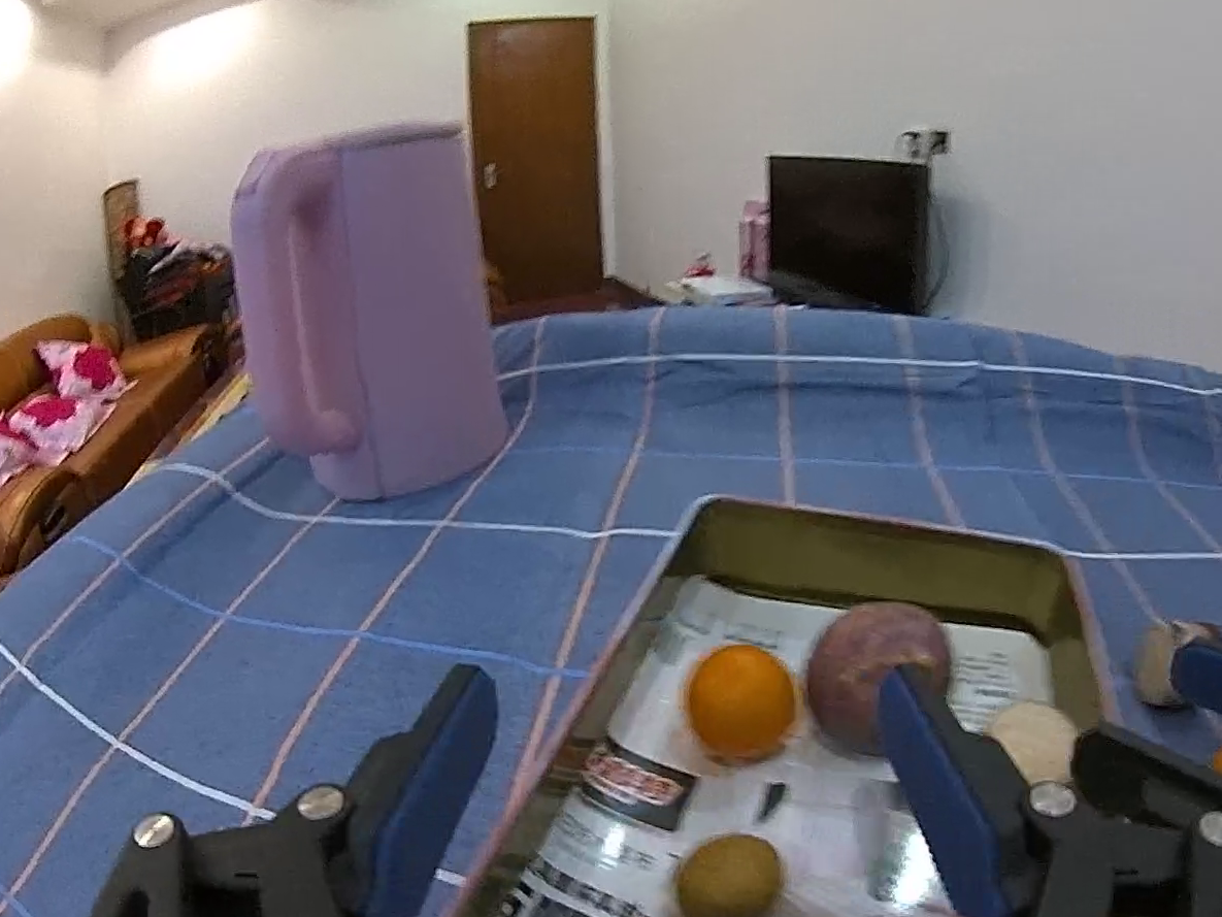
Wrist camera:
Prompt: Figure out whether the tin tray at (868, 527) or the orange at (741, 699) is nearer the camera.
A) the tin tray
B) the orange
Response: B

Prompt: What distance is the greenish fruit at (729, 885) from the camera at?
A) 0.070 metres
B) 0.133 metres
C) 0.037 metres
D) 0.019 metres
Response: B

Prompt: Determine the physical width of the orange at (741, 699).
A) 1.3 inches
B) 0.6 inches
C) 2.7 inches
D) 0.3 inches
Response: A

